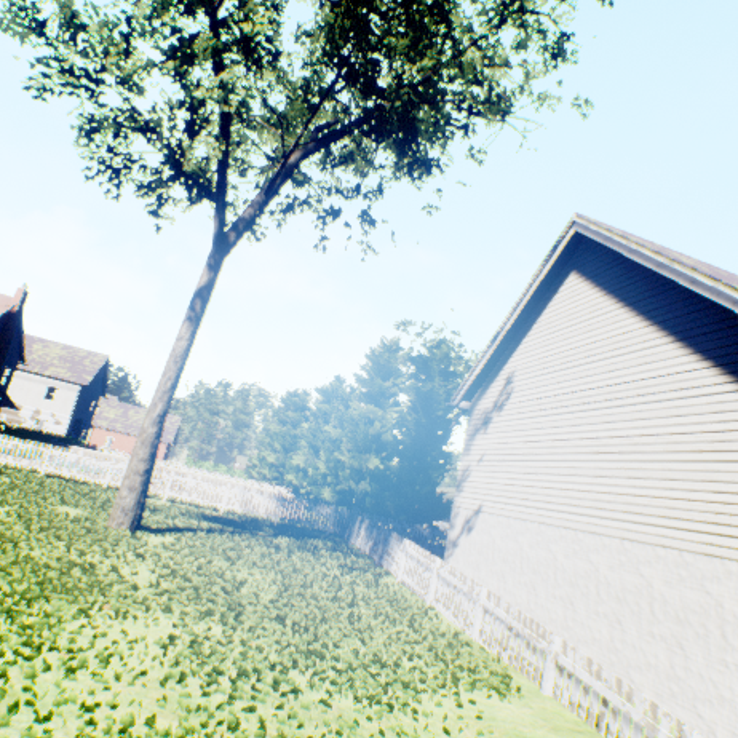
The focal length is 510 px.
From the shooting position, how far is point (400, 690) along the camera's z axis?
6.75 meters

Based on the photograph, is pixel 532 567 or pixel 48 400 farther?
pixel 48 400

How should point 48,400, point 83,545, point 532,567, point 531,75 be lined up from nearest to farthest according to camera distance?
point 83,545
point 532,567
point 531,75
point 48,400

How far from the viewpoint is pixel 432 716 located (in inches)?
247

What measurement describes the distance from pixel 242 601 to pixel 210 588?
66cm

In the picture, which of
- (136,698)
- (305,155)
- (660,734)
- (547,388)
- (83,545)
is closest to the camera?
(136,698)

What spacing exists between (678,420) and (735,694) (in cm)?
426

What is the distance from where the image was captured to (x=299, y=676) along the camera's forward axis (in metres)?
6.45

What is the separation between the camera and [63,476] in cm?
2257

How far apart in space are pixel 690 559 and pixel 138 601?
29.0 ft

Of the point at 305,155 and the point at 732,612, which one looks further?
the point at 305,155

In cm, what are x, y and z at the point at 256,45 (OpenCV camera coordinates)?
(-349, -994, 1574)

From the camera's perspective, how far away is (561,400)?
42.3 ft

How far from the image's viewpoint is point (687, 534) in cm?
875

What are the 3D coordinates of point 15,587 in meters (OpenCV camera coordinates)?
(-5.03, 3.10, 6.98)

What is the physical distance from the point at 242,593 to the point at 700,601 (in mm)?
7724

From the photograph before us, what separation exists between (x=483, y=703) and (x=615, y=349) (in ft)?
25.7

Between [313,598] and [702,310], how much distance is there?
30.6ft

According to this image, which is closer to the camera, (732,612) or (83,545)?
(732,612)

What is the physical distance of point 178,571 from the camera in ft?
33.0

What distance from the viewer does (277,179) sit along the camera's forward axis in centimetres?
1563

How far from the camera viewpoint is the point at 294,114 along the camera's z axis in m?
19.0

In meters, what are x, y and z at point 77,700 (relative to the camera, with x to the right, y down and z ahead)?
(-2.78, 3.16, 4.68)
